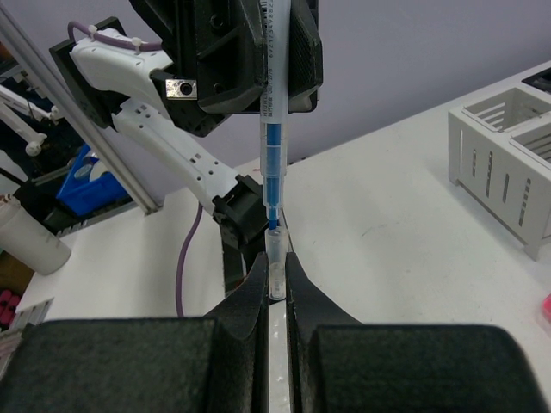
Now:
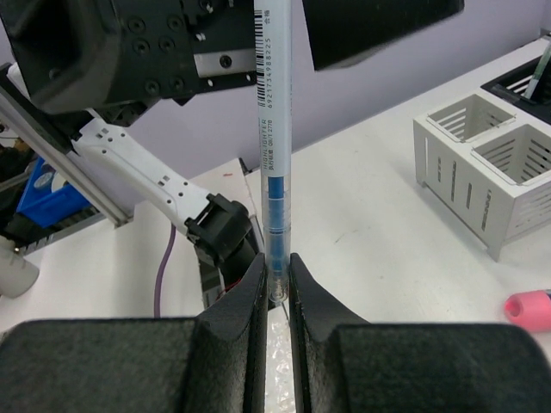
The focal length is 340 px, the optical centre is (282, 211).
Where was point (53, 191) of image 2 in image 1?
[91, 181]
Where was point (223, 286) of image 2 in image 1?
[245, 273]
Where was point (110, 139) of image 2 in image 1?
[148, 116]
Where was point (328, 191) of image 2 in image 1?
[356, 187]
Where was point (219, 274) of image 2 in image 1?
[241, 259]
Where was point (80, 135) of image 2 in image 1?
[120, 109]
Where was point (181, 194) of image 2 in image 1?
[211, 173]
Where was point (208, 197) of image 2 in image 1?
[237, 178]
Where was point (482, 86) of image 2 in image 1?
[523, 80]
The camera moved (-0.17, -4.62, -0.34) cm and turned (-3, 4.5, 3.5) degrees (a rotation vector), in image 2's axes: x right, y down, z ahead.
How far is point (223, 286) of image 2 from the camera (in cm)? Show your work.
Match in image 1: (245, 273)
Lens distortion: small
Without the rotation = (245, 273) rotated by (3, -4.5, -3.5) degrees = (221, 258)
Parallax in y = 258 - 286 = -28 px
Pixels from centre = 258 - 211 = 47 px
Depth = (focal length * move down - pixels from centre * move ahead) / parallax = (340 * (-4.62) - 47 * (-0.34)) / (-28) = (-1570.8 - (-15.98)) / (-28) = -1554.82 / (-28) = 55.5 cm
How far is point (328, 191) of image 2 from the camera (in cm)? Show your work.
Match in image 1: (356, 187)
Lens distortion: small
Without the rotation = (356, 187) rotated by (3, -4.5, -3.5) degrees = (327, 166)
Parallax in y = 166 - 191 = -25 px
Pixels from centre = 166 - 211 = -45 px
Depth = (focal length * move down - pixels from centre * move ahead) / parallax = (340 * (-4.62) - (-45) * (-0.34)) / (-25) = (-1570.8 - 15.3) / (-25) = -1586.1 / (-25) = 63.4 cm
